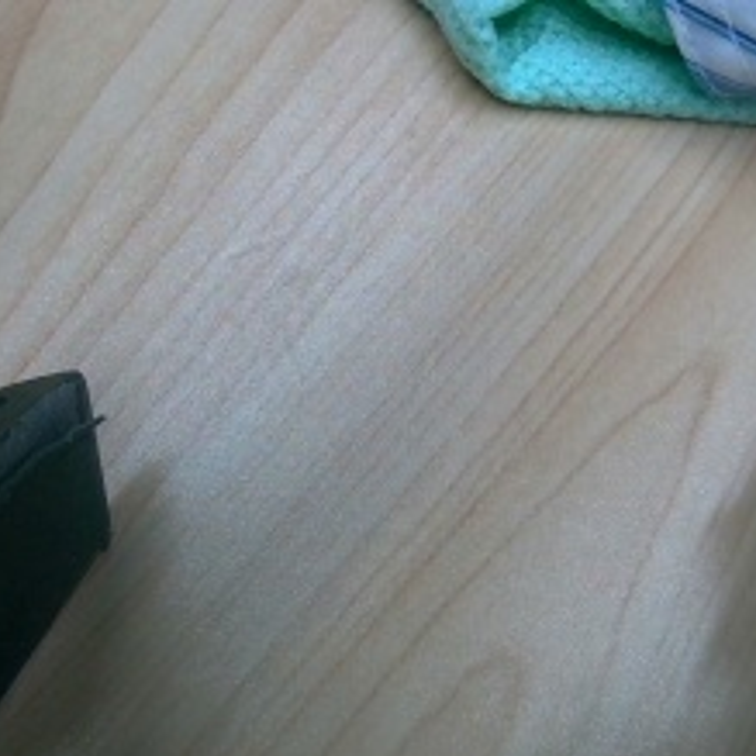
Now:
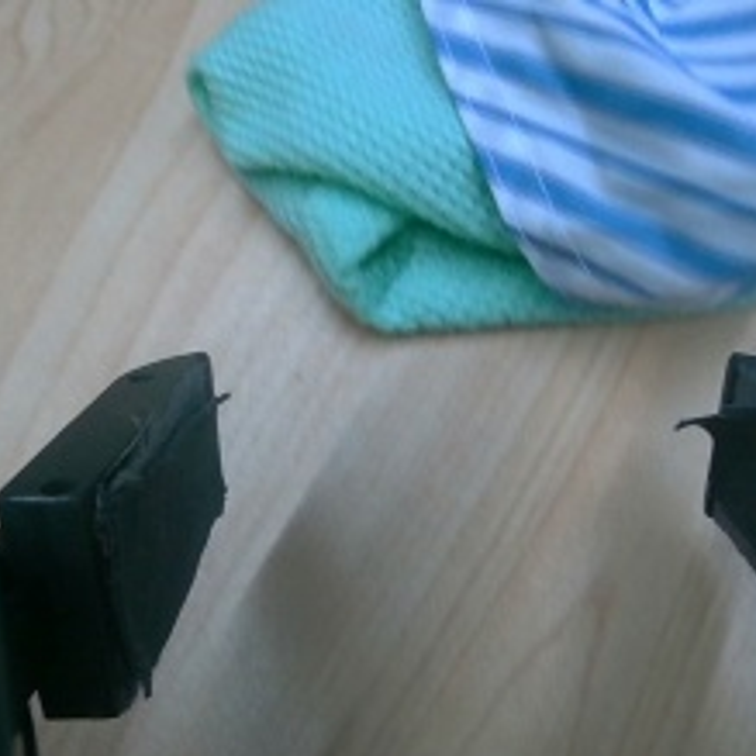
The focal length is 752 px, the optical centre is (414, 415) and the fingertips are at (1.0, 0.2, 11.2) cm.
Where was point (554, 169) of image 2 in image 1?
out of view
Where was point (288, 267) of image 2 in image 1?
[415, 27]
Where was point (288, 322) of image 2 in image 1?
[409, 77]
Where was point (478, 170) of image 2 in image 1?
out of view
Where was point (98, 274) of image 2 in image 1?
[209, 16]
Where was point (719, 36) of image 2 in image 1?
out of view
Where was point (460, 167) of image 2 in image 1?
out of view
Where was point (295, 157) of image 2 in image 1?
out of view
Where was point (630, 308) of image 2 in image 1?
out of view
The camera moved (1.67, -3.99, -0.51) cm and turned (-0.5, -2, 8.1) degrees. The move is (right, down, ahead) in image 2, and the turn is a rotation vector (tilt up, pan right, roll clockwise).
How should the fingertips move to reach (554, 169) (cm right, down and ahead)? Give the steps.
Match in image 1: out of view, so can't triangulate
Estimated depth ~ 11.4 cm
Right of the camera = (x - centre x) * depth / focal length = (554 - 414) * 11.4 / 752 = 2.1 cm
Down from the camera = (y - centre y) * depth / focal length = (169 - 415) * 11.4 / 752 = -3.7 cm
From the fingertips = (right, down, depth) - fingertips = (2.1, -3.7, 11.4) - (1.0, 0.2, 11.2) = (1.1, -3.9, 0.2) cm
Between the fingers? no
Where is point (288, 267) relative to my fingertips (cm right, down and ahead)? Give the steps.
Match in image 1: (415, 27)
Lens distortion: small
With the camera's turn undone = (415, 27) rotated by (0.5, 2, -8.1) degrees = (386, 21)
Shift in y = 21 - 267 = -246 px
Pixels from centre = 21 - 415 = -394 px
Depth = (focal length * move down - pixels from centre * move ahead) / shift = (752 * (-3.99) - (-394) * (-0.51)) / (-246) = (-3000.48 - 200.94) / (-246) = -3201.42 / (-246) = 13.0 cm
Right of the camera = (x - centre x) * depth / focal length = (288 - 414) * 13.0 / 752 = -2.2 cm
Down from the camera = (y - centre y) * depth / focal length = (267 - 415) * 13.0 / 752 = -2.6 cm
From the fingertips = (right, down, depth) - fingertips = (-2.2, -2.6, 13.0) - (1.0, 0.2, 11.2) = (-3.2, -2.8, 1.8) cm
Between the fingers? no
